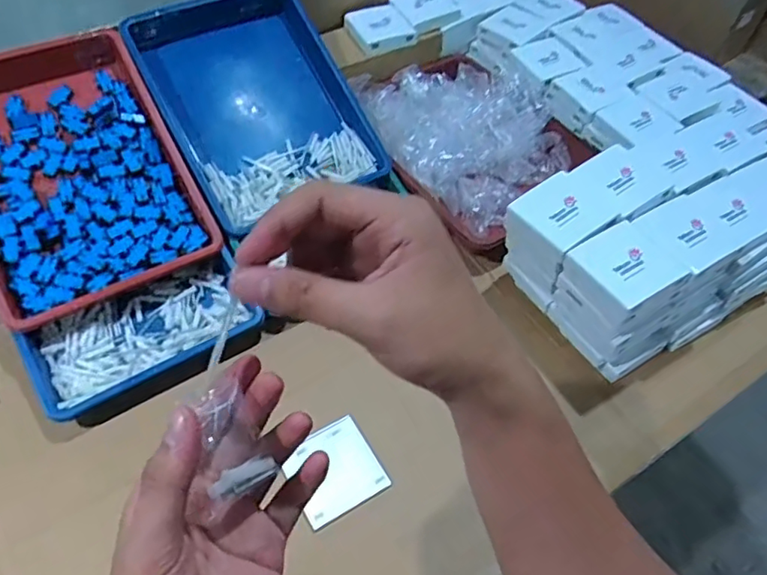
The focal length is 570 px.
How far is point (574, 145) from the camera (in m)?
0.76
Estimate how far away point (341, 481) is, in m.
0.57
